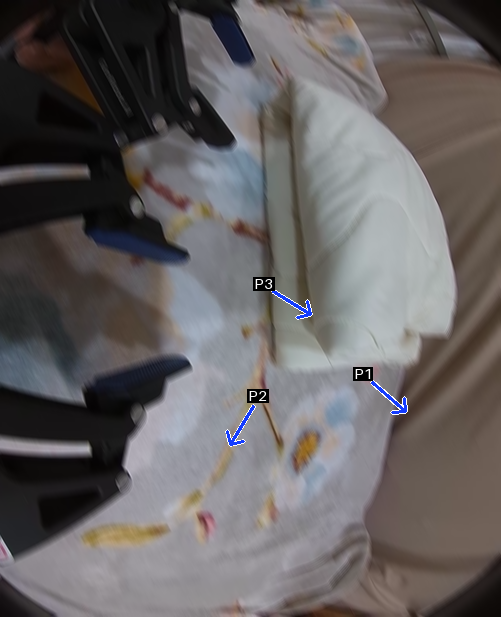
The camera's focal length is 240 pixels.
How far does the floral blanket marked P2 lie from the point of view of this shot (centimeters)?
Its depth is about 15.9 centimetres.
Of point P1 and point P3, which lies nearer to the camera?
Point P3 is closest.
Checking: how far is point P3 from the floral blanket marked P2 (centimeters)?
Around 11.3 centimetres, point to point.
